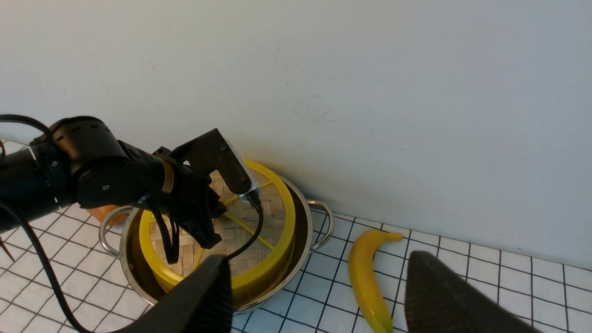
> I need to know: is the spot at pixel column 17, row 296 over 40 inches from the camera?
No
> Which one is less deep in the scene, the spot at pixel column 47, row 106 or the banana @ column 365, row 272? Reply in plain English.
The closer one is the banana @ column 365, row 272.
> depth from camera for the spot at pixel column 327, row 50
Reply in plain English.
Roughly 20.8 inches from the viewpoint.
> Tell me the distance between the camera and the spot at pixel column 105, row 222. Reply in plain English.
I'd say 24.3 inches.
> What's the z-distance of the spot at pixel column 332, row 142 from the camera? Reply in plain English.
It's roughly 25.0 inches from the lens.
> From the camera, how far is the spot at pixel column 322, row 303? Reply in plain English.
Roughly 24.3 inches.
